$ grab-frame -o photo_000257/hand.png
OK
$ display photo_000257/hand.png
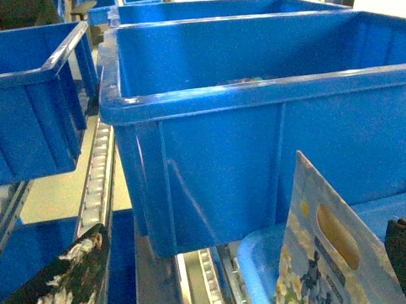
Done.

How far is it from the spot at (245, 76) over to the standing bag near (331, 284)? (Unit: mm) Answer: Around 492 millimetres.
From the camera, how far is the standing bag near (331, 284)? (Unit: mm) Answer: Maybe 205 millimetres.
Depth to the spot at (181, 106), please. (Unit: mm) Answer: Around 252 millimetres.
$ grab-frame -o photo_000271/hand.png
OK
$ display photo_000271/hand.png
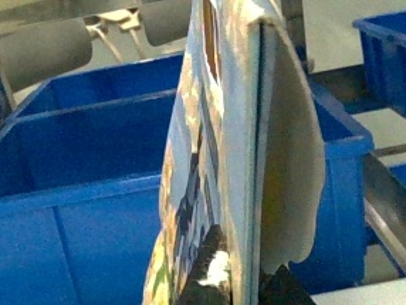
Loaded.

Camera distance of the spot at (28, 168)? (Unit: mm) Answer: The depth is 898 millimetres.
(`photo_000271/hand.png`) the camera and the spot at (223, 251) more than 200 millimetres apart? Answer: nope
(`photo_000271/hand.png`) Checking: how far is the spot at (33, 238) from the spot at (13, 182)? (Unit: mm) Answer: 256 millimetres or so.
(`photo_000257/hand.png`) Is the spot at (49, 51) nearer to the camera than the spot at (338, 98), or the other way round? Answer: Pretty sure it's the spot at (338, 98).
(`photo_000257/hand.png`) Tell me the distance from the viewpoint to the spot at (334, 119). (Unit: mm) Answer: Around 299 millimetres.
